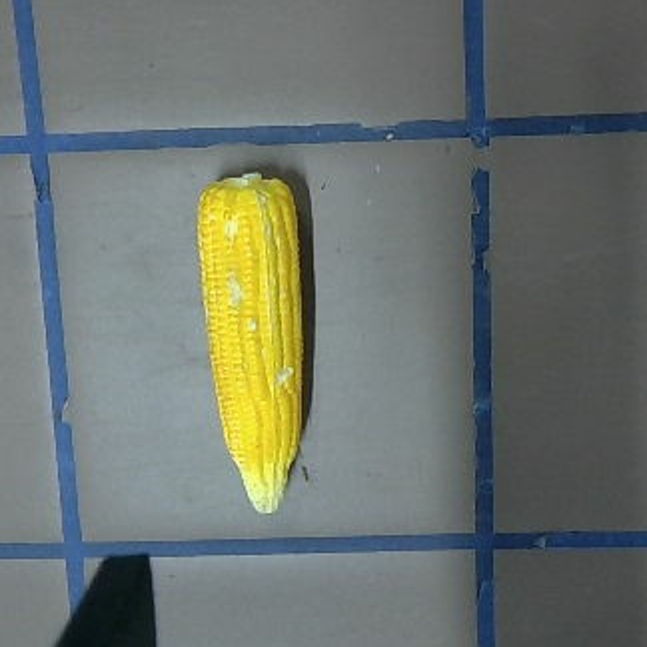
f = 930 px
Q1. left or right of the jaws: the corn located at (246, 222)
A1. Left, I think.

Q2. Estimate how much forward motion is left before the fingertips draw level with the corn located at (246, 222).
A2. Still 0.305 m.

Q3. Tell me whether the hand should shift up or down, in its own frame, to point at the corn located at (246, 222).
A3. It's up.

